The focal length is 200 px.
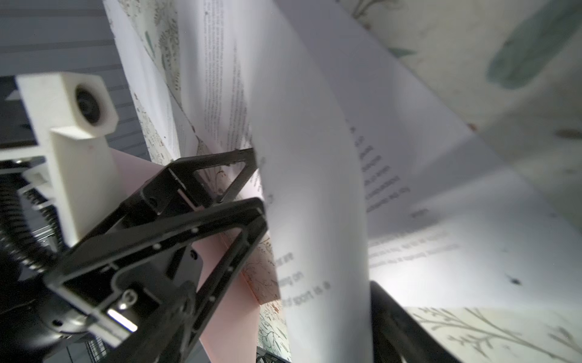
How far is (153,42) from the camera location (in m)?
0.273

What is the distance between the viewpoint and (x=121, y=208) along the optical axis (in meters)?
0.140

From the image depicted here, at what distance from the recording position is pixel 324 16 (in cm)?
9.7

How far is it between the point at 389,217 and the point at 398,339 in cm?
5.8

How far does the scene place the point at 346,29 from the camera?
0.303 feet

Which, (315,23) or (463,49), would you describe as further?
(315,23)

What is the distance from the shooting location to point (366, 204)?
123 millimetres

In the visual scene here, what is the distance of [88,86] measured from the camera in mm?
113

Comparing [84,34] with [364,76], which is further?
[84,34]

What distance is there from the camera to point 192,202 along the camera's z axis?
7.66 inches

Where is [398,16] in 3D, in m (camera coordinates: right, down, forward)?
(0.045, -0.057, 0.077)

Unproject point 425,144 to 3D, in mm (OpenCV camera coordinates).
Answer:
(62, -13, 87)

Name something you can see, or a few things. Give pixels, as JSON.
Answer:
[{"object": "open folder", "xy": [229, 314]}]

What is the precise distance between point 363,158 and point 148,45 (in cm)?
33.9

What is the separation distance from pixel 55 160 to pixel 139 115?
548mm

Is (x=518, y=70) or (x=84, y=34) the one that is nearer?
(x=518, y=70)

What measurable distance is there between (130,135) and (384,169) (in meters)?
0.805

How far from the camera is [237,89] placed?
0.174 meters
